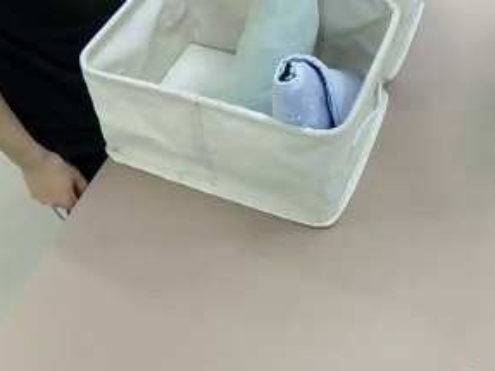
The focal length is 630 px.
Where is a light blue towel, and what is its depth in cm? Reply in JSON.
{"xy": [314, 95], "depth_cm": 51.6}
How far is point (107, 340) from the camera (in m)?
0.585
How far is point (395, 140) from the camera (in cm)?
68.9
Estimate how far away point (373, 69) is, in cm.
55.7
